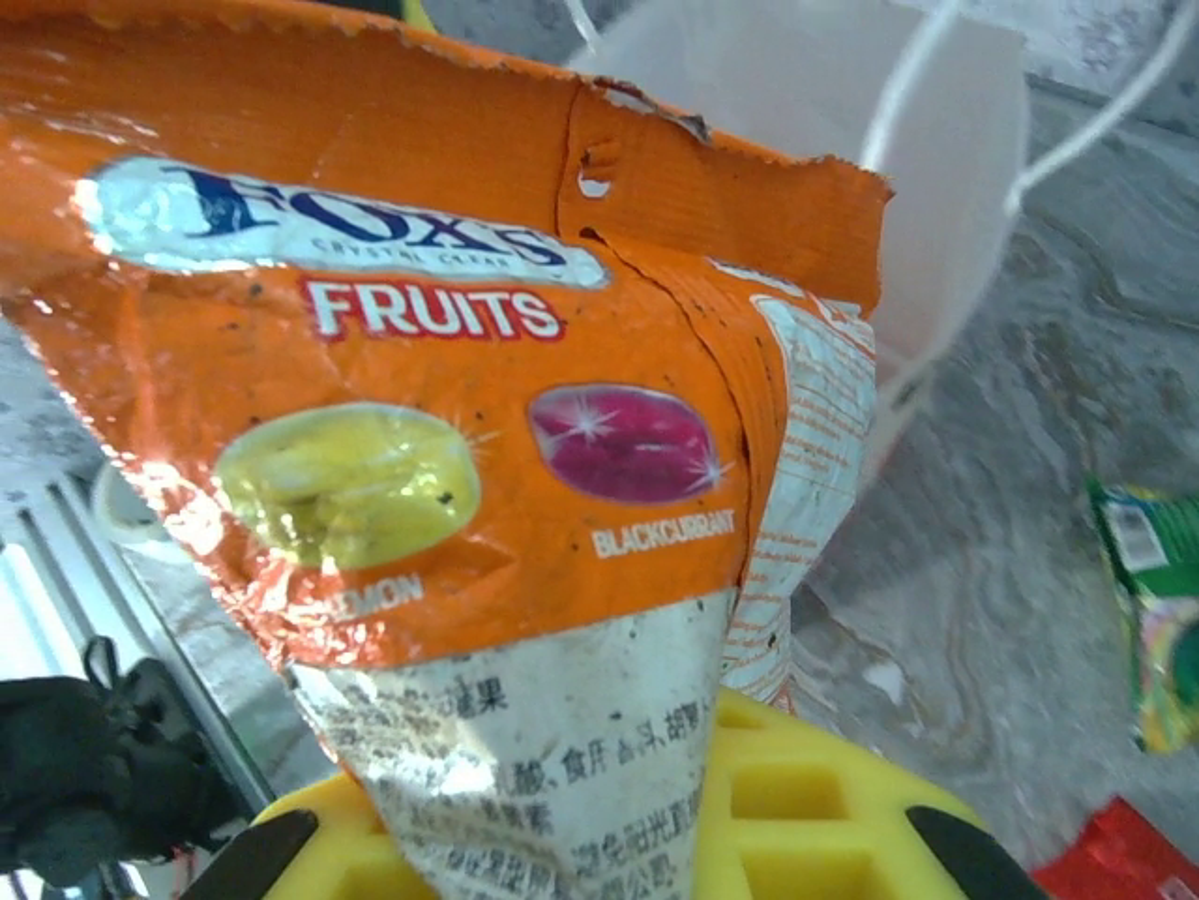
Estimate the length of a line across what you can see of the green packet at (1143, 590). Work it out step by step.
Real size ≈ 12.3 cm
Opposite edges: (1143, 490), (1143, 747)
Size in the image = 747 - 490 = 257 px
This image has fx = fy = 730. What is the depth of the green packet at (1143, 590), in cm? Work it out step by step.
Depth = focal length × real size / size in the image = 730 × 12.3 / 257 = 34.9 cm
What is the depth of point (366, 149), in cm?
6.7
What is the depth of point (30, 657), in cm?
53.7
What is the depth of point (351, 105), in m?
0.066
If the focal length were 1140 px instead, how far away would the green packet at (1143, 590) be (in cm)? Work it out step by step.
Depth = focal length × real size / size in the image = 1140 × 12.3 / 257 = 54.6 cm
